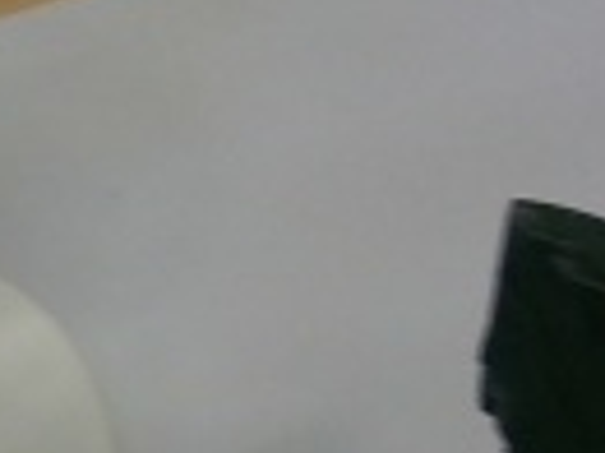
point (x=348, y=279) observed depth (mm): 264
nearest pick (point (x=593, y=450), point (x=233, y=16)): point (x=593, y=450)
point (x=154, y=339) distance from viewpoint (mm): 238
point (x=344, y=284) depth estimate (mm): 263
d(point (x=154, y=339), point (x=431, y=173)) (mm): 105
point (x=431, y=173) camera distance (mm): 302
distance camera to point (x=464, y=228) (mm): 286
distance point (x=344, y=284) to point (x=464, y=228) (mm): 43
